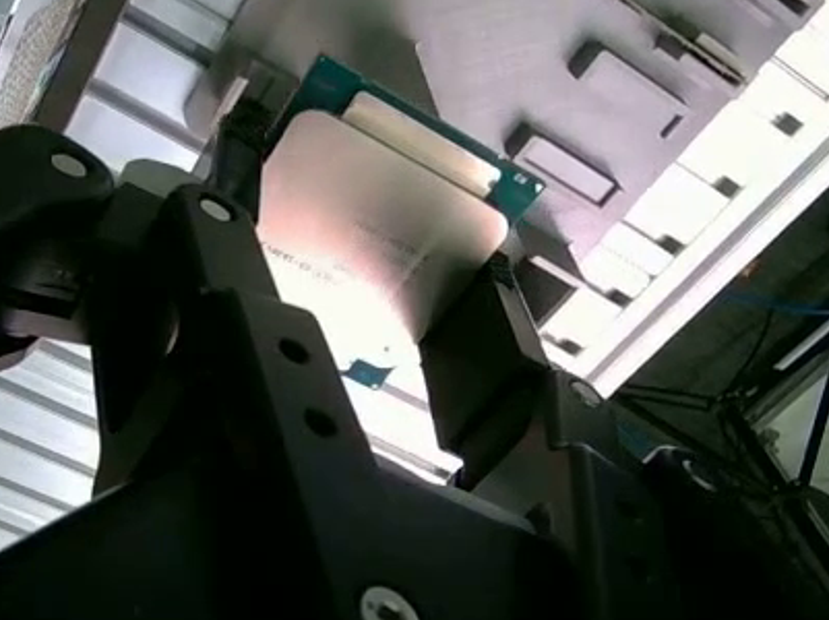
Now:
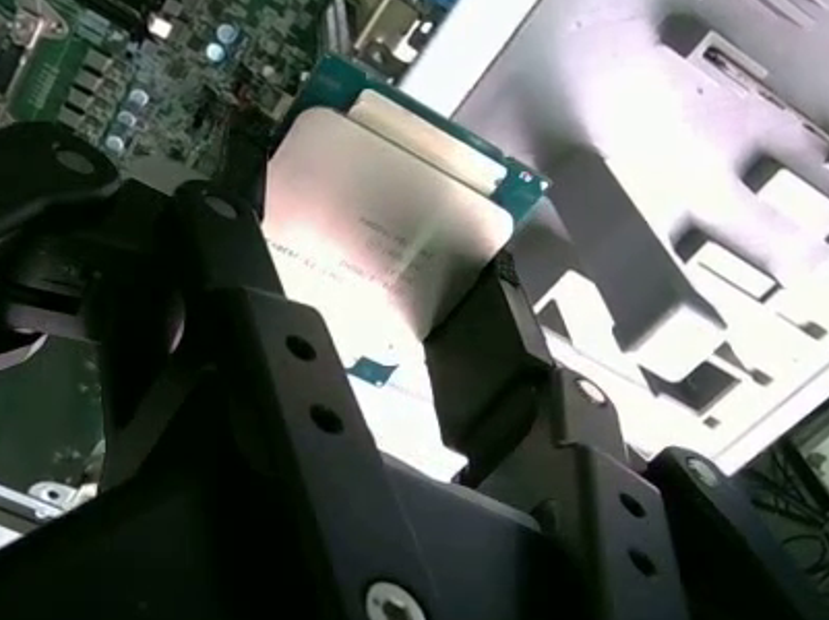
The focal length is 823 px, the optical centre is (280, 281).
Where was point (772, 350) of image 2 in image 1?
[623, 264]
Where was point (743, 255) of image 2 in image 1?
[577, 153]
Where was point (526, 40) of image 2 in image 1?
out of view
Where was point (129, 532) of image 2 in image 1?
on the gripper
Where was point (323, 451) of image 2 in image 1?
on the gripper
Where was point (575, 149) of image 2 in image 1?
[385, 34]
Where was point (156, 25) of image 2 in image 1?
out of view
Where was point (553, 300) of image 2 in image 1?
hidden
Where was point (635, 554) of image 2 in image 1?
on the gripper
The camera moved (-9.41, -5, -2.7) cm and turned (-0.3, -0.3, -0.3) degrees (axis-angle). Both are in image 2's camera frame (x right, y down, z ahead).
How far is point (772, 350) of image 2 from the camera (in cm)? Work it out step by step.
Match in image 1: (623, 264)
Lens distortion: small
Without the rotation = (623, 264) rotated by (0.3, 0.3, 0.3) degrees = (628, 261)
Disparity in x = 628 - 772 = -144 px
Pixels from centre = 628 - 280 = 348 px
Depth = (focal length · move right - pixels from centre · move ahead) / disparity = (823 · (-9.41) - 348 · (-2.7)) / (-144) = (-7744.43 - (-939.6)) / (-144) = -6804.83 / (-144) = 47.3 cm
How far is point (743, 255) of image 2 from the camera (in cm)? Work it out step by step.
Match in image 1: (577, 153)
Lens distortion: small
Without the rotation = (577, 153) rotated by (0.3, 0.3, 0.3) degrees = (583, 150)
Disparity in x = 583 - 743 = -160 px
Pixels from centre = 583 - 280 = 303 px
Depth = (focal length · move right - pixels from centre · move ahead) / disparity = (823 · (-9.41) - 303 · (-2.7)) / (-160) = (-7744.43 - (-818.1)) / (-160) = -6926.33 / (-160) = 43.3 cm
